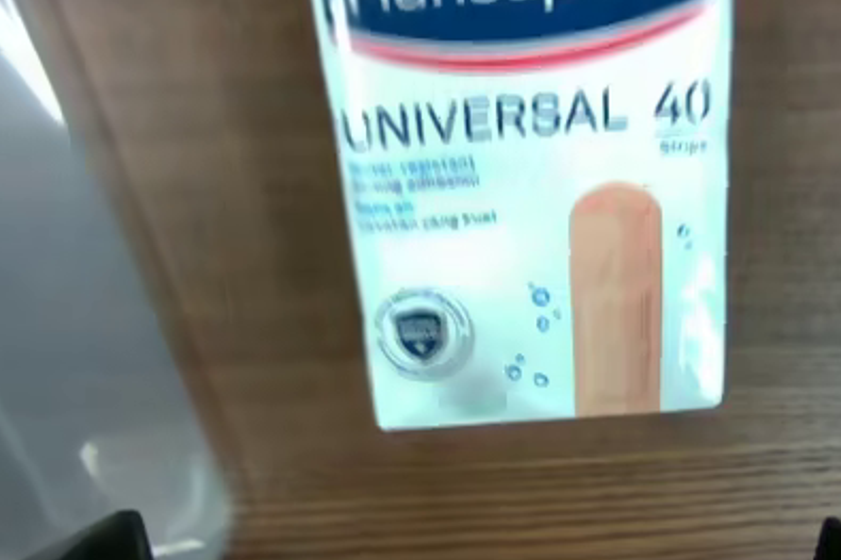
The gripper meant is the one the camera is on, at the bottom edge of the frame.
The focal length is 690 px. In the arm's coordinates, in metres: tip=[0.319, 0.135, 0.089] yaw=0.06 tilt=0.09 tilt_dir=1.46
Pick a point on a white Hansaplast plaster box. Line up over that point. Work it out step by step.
White Hansaplast plaster box: at (529, 169)
Where the gripper would land: (497, 361)
Error right in the image ≈ 0.006 m
Error up in the image ≈ 0.043 m
Image right, in the arm's axes = (cos(yaw), sin(yaw)) = (cos(0.06), sin(0.06)) = (0.998, 0.060)
Image up, in the arm's axes = (-sin(yaw), cos(yaw)) = (-0.060, 0.998)
Move = error right × image right + error up × image up = 0.006 × (0.998, 0.060) + 0.043 × (-0.060, 0.998) = (0.003, 0.043) m
Goal = tip + move = (0.319, 0.135) + (0.003, 0.043) = (0.322, 0.178) m
Length of the move = √(0.003² + 0.043²) = 0.043 m
Lined up before moving (within 0.02 m)? 0.043 ≥ 0.02, so no
